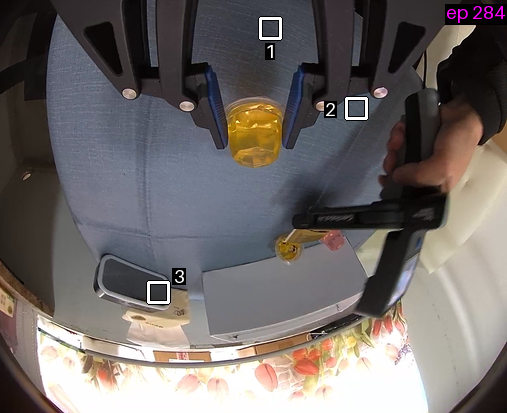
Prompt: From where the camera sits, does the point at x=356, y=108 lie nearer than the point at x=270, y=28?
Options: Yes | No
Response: No

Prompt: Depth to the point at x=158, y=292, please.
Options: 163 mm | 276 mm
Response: 276 mm

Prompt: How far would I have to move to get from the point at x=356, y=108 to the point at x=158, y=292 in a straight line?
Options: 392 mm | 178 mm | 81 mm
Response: 392 mm

